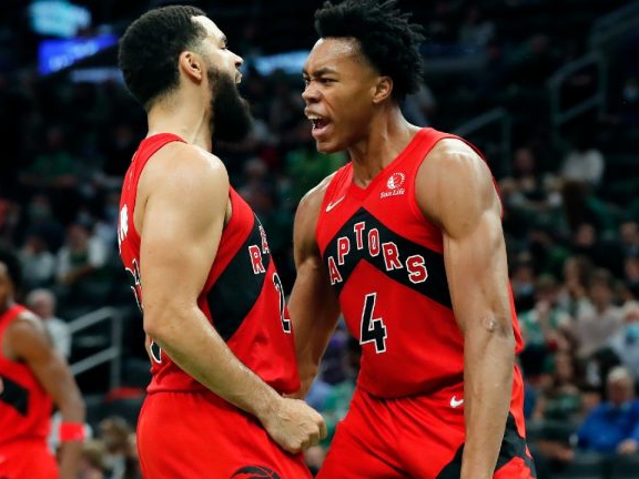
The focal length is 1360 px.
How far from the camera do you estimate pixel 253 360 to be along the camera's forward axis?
4.16m

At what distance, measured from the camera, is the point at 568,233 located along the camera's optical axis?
42.6 ft

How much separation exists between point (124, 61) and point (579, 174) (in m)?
10.7

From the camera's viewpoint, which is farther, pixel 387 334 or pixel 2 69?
pixel 2 69

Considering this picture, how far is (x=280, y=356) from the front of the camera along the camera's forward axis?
4.24m

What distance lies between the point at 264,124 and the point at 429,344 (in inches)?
470

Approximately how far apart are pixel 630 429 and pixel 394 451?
19.9 ft

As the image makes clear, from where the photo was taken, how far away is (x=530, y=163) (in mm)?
14049

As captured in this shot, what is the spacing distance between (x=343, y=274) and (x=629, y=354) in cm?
709

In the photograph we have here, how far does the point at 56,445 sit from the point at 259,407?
6613 millimetres

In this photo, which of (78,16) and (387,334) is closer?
(387,334)

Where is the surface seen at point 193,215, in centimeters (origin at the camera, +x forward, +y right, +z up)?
(396, -37, 7)

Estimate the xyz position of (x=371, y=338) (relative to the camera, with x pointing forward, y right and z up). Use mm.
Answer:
(4540, 172, -331)

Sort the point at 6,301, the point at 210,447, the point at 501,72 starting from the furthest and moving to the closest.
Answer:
the point at 501,72 > the point at 6,301 > the point at 210,447

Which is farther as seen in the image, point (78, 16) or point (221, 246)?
point (78, 16)

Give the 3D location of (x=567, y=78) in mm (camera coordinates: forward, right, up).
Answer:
(16050, 2913, 1897)

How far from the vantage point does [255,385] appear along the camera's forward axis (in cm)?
401

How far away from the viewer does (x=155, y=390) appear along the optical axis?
4.22 meters

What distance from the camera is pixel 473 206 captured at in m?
4.21

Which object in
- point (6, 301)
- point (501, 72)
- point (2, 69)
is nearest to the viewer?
point (6, 301)

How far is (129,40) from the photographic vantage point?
429 centimetres

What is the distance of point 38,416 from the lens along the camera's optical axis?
6850 millimetres

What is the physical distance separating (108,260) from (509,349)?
10429mm
